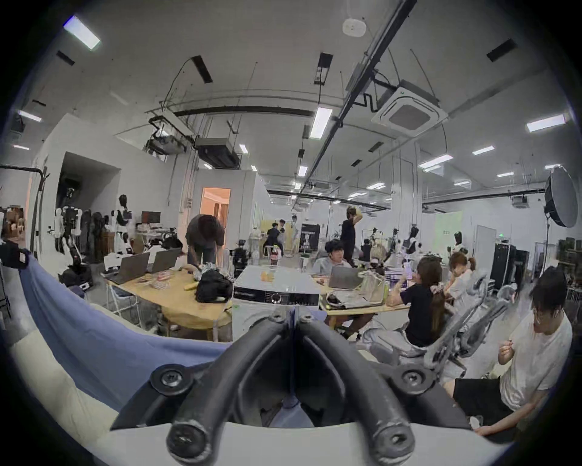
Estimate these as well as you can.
Distance (the spot at (185, 290), the spot at (383, 298)) (metres) = 1.445
Distance (the spot at (181, 206), the spot at (297, 294)) (metres) = 5.443
Distance (the spot at (292, 282), the spot at (220, 298)) (metres) = 0.524
depth of the spot at (383, 298) (metres) = 1.125
foreground pick, the spot at (181, 206) vs the spot at (185, 290) = spot at (185, 290)
estimated depth of the spot at (160, 161) (metres) = 4.273
the spot at (292, 282) depth estimate (metres) = 1.222
